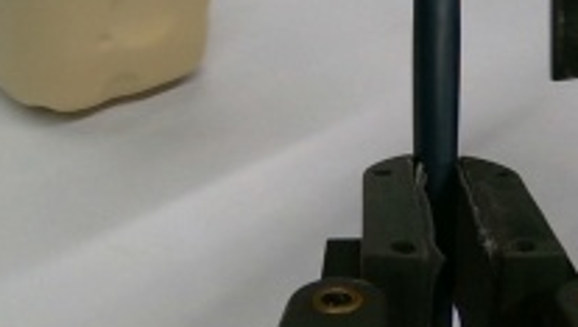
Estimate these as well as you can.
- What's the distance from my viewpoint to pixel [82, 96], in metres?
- 0.239 m.
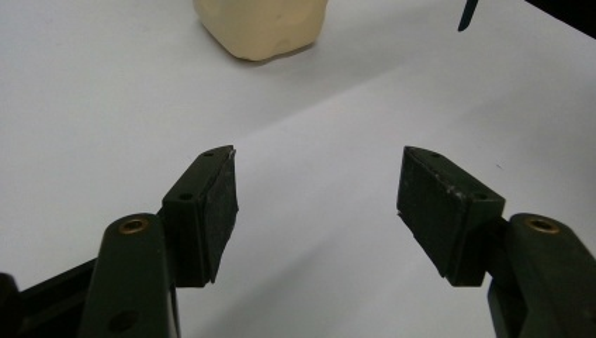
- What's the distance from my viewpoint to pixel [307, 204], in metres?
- 0.169 m.
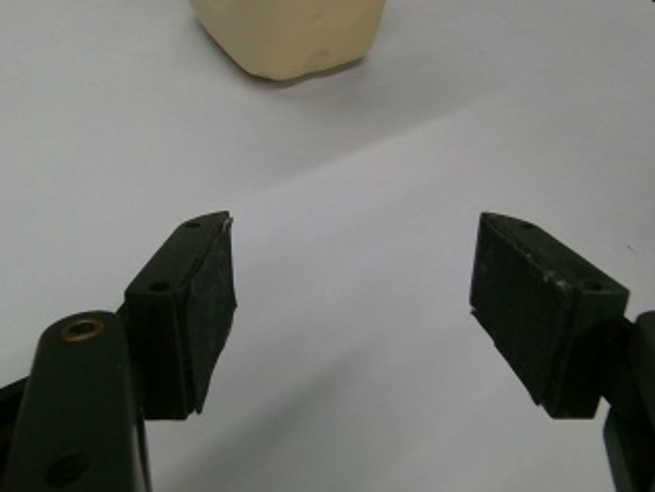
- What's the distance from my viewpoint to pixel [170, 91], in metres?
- 0.207 m.
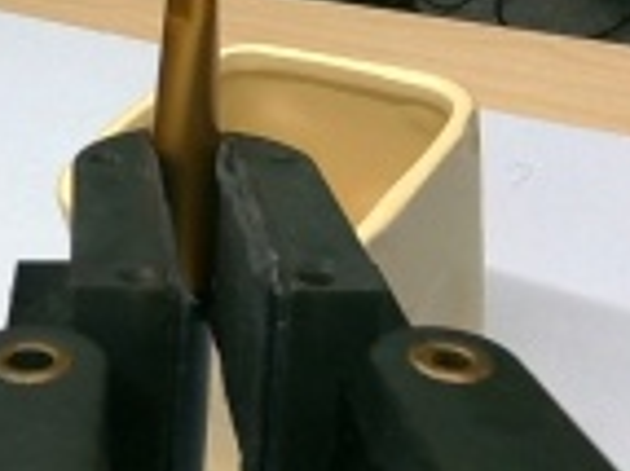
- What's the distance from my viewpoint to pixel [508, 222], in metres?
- 0.366 m.
